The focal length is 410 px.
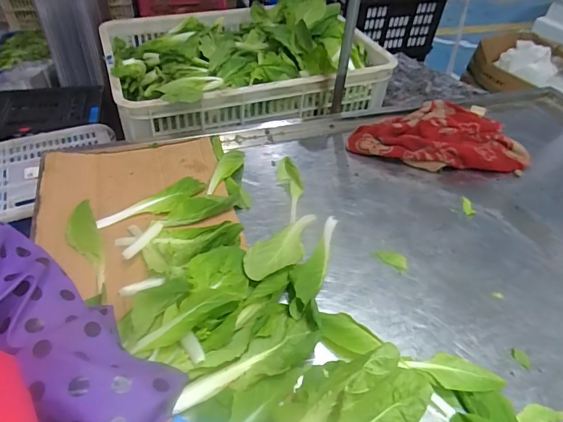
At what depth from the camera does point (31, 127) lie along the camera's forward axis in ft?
3.534

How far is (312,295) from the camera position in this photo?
0.527m

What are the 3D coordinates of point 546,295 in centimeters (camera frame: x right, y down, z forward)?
(35.5, 11.4, 57.2)

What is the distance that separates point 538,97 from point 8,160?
1.249 metres

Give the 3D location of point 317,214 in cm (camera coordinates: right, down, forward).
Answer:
(5.7, 0.5, 65.8)

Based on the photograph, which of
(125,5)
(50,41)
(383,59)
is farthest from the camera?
(125,5)

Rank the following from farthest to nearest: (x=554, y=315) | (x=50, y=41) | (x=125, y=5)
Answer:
(x=125, y=5) > (x=50, y=41) > (x=554, y=315)

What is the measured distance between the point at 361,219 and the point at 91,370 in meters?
0.467

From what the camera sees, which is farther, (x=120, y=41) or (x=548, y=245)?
(x=120, y=41)

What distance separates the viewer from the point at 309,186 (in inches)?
27.93

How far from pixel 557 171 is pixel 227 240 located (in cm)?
62.5

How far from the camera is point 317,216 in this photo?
650 millimetres

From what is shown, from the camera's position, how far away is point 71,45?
1.258 metres

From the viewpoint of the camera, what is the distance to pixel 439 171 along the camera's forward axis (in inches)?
29.30

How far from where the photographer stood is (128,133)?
786 mm

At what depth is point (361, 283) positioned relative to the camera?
22.45 inches

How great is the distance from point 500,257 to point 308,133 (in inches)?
15.60

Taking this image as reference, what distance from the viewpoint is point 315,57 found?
0.841 metres

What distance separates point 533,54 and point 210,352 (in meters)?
1.865

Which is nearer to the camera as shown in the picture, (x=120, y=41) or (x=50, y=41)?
(x=120, y=41)

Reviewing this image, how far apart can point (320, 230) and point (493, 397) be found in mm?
291

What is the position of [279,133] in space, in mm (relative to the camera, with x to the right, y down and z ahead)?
(-4, -149, 794)

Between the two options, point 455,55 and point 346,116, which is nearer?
point 346,116
